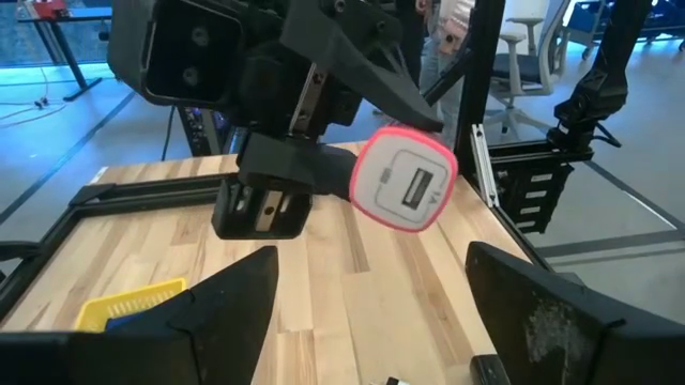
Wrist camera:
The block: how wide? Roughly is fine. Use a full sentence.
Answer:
Measured across, the block comes to 3 cm.
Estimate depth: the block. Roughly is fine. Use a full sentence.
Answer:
In this image, the depth of the block is roughly 10 cm.
